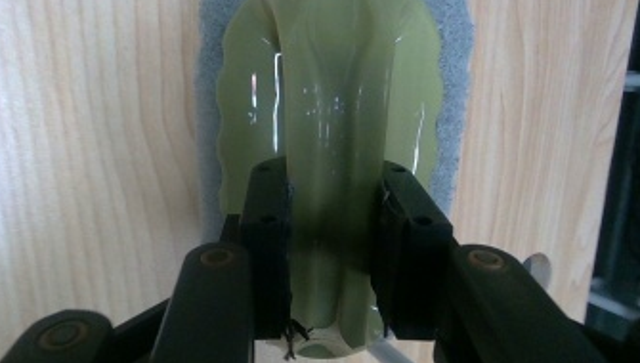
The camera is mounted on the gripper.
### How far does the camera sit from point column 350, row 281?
approx. 10.0 cm

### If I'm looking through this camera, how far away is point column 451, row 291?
approx. 7.6 cm

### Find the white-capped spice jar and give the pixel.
I don't see the white-capped spice jar anywhere in the frame.

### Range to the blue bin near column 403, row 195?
This image doesn't seem to have a blue bin in it.

